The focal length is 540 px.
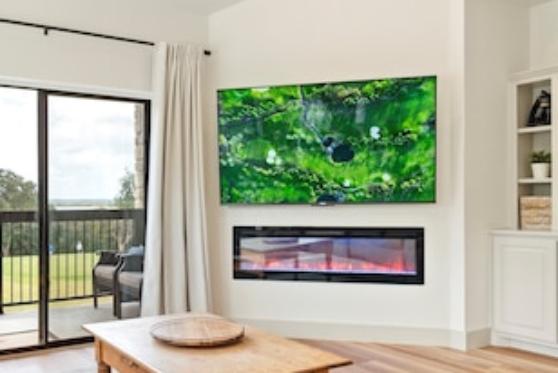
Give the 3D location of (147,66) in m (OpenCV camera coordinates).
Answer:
(-1.11, -0.99, 4.42)

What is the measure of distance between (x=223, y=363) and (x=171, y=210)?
2315 mm

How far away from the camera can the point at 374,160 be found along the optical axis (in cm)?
434

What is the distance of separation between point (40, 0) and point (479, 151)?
3454mm

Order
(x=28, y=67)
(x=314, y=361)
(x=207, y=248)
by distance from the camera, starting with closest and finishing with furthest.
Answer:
(x=314, y=361), (x=28, y=67), (x=207, y=248)

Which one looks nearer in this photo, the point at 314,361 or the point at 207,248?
the point at 314,361

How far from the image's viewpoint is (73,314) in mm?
4062

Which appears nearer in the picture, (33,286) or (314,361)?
(314,361)

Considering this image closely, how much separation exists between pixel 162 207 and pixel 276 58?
1577mm

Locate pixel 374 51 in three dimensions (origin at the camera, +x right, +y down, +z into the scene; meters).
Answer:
(0.70, -1.04, 4.49)

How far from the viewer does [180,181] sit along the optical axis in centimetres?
437

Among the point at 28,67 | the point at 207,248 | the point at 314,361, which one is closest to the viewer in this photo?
the point at 314,361

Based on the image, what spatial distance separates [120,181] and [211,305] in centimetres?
128

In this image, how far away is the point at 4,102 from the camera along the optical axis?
3791mm

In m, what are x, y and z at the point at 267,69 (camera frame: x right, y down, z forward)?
(-0.13, -0.97, 4.69)

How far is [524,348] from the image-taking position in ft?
13.9

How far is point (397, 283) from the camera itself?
4.36m

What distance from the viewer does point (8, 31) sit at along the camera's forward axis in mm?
3705

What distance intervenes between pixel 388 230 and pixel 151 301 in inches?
76.9

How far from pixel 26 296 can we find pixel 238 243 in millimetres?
1786

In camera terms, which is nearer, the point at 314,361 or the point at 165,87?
the point at 314,361

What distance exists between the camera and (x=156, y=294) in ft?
13.7

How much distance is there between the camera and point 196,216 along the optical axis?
442 centimetres
